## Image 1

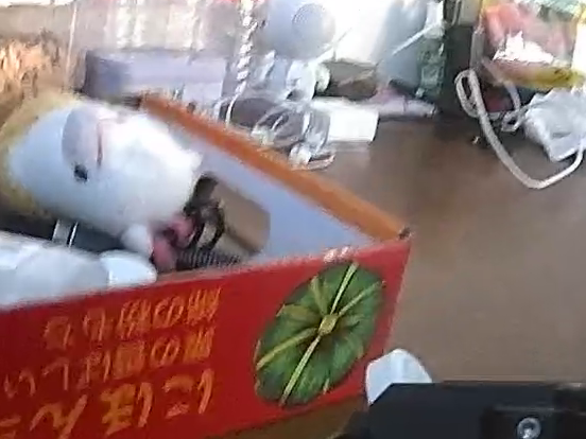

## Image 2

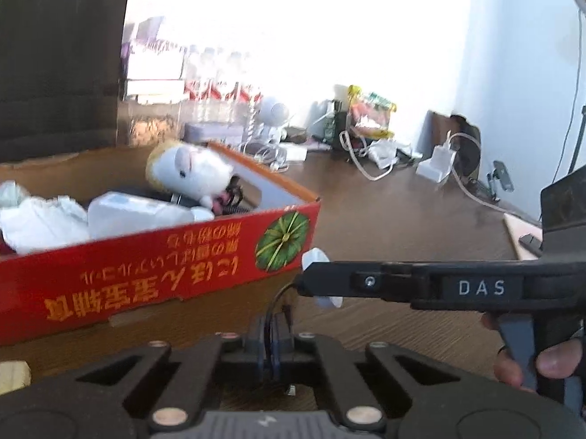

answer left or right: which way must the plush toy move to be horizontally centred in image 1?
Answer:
Right.
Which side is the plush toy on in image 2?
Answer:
Left.
